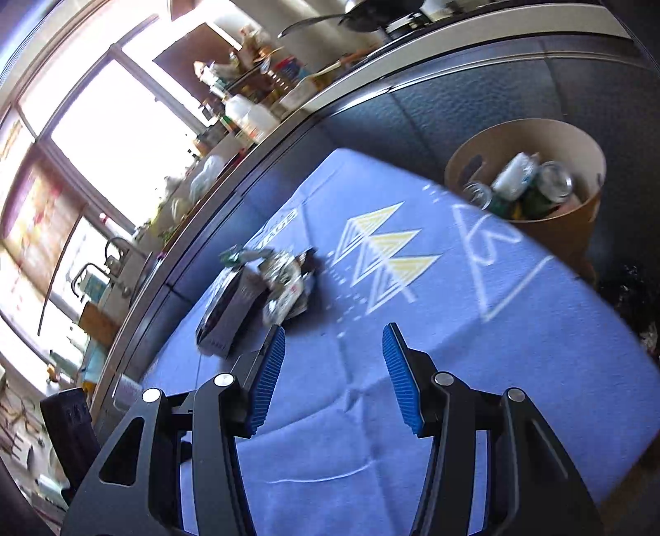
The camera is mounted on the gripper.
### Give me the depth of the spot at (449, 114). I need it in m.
0.411 m

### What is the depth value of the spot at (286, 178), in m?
0.800 m

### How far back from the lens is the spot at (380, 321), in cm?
18.3 cm

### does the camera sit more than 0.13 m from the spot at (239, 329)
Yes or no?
yes

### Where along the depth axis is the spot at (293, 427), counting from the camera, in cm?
17.5 cm

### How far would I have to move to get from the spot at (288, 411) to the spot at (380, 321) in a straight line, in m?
0.108 m

